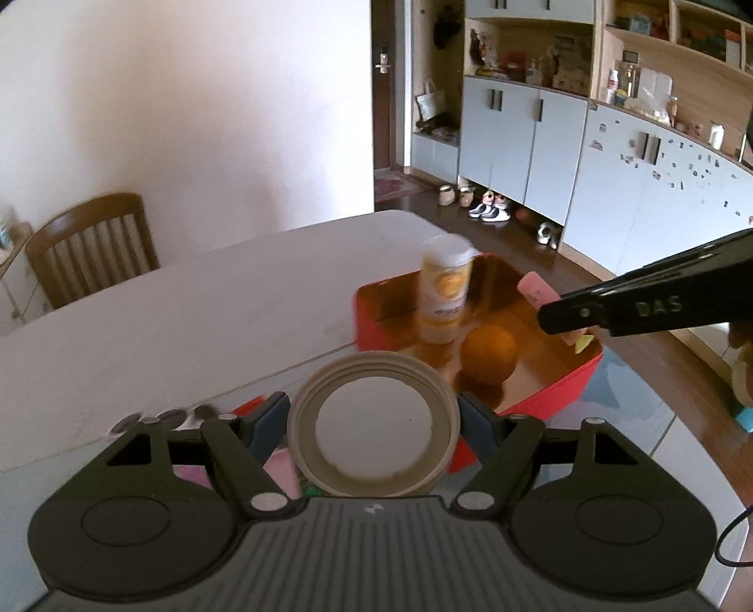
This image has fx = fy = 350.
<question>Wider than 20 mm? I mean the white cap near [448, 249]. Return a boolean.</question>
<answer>True</answer>
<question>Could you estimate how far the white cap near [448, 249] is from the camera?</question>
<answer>30.5 cm.</answer>
